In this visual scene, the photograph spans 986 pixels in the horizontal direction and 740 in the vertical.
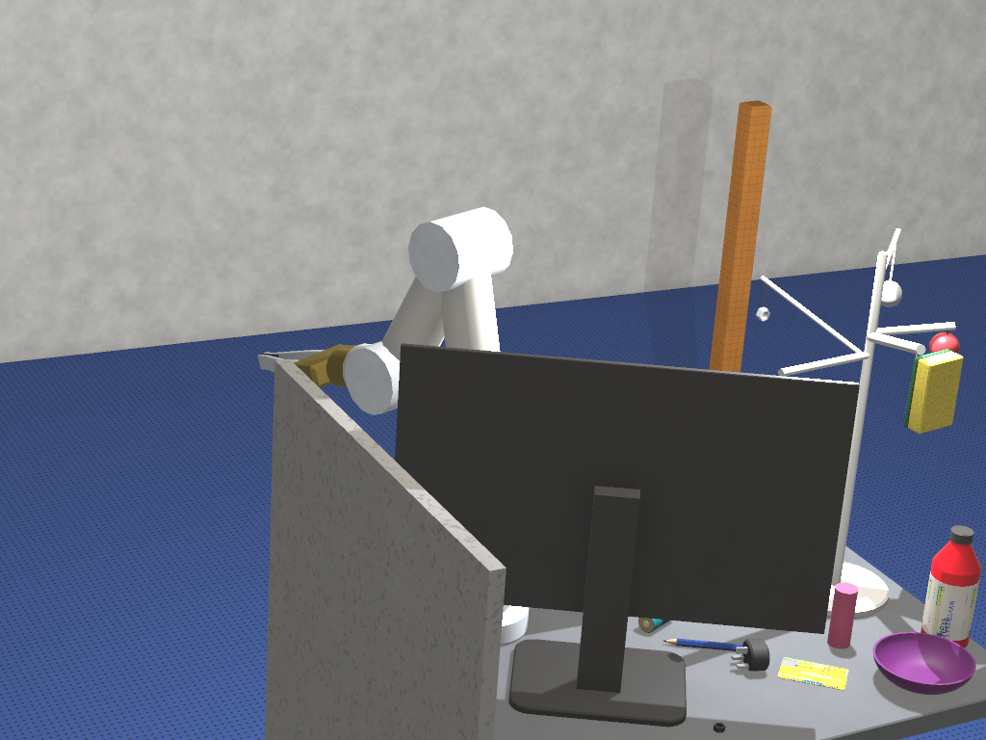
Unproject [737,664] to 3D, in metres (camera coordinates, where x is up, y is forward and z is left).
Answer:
(-0.378, 2.752, -0.313)

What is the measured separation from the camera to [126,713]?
3.877m

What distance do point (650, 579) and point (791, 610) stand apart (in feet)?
0.582

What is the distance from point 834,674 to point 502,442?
55.8 cm

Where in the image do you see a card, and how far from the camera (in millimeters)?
[813,673], 2761 millimeters

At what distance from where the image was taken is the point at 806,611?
2638 mm

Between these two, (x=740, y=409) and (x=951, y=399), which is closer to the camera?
(x=740, y=409)

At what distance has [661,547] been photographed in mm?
2618

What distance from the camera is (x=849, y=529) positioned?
4749 mm

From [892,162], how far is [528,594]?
3856 millimetres

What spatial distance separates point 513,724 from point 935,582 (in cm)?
61.5

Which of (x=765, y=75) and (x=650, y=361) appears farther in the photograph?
(x=765, y=75)

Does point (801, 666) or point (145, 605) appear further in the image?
point (145, 605)

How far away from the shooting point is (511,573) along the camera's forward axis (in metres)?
2.646

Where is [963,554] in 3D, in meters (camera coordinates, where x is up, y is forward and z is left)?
(-0.241, 2.801, -0.615)

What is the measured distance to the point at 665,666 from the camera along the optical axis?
2737 mm

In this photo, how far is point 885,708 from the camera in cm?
269.6

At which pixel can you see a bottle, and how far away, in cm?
(952, 589), 280.6 cm

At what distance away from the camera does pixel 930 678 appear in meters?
2.763
